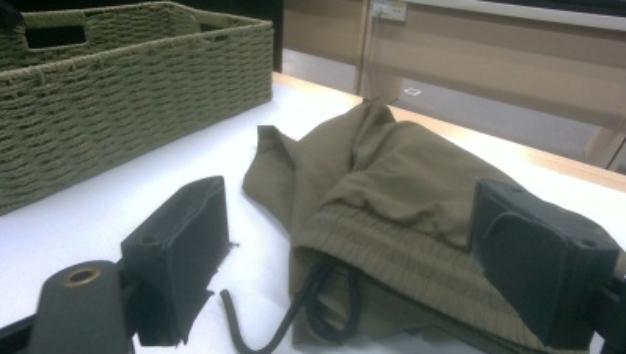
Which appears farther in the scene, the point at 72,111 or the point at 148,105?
the point at 148,105

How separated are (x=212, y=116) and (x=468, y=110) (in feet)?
7.219

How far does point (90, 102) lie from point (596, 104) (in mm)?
1686

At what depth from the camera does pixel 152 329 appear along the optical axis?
0.069 metres

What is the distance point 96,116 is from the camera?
0.335m

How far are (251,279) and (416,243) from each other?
12.6cm

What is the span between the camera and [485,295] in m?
0.199

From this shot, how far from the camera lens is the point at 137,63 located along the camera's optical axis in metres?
0.348

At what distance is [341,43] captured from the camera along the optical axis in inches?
69.23

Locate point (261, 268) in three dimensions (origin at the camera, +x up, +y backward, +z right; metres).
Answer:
(-0.072, -0.270, -0.041)

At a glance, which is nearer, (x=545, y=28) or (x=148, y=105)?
(x=148, y=105)

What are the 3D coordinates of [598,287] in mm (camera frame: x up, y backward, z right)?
(-21, -64, 54)

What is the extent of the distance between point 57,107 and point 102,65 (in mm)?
56

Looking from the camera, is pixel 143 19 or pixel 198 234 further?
pixel 143 19

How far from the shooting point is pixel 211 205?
0.083 m

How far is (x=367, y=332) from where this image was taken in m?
0.216

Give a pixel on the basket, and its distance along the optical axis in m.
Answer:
[143,88], 0.363 m

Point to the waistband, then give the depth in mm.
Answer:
[393,274], 205 mm

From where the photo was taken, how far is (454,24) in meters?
1.431
